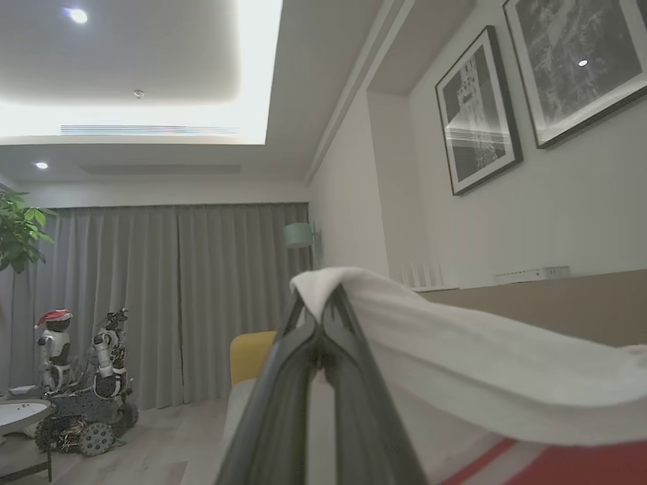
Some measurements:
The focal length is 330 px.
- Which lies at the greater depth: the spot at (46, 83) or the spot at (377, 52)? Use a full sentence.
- As for the spot at (46, 83) and the spot at (377, 52), the farther away is the spot at (46, 83).
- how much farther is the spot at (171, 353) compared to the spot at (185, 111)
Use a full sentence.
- Subtracting the depth of the spot at (185, 111) from that of the spot at (171, 353) gives 0.44 meters.
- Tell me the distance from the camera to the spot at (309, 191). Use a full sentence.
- Measured from the camera, the spot at (309, 191) is 3.82 meters away.
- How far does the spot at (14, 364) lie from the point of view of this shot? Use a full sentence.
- In this image, the depth of the spot at (14, 364) is roughly 2.79 meters.
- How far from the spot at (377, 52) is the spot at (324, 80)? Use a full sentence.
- The estimated distance from the spot at (377, 52) to the spot at (324, 80) is 0.51 meters.
